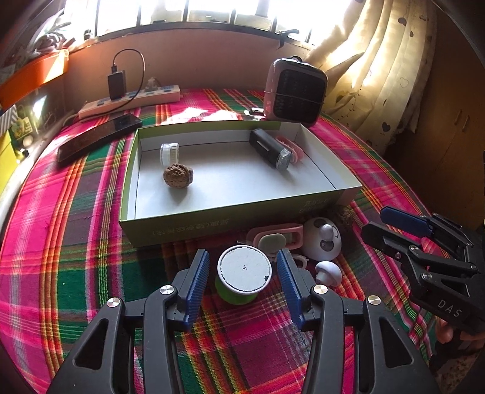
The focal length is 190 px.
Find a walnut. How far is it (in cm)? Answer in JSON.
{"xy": [177, 175], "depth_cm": 16.5}
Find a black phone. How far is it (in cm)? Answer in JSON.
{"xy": [123, 125], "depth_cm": 24.5}
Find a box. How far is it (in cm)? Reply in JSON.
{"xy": [235, 190], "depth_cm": 19.4}
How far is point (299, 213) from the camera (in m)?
0.17
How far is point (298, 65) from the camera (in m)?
0.25
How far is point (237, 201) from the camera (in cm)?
18.5
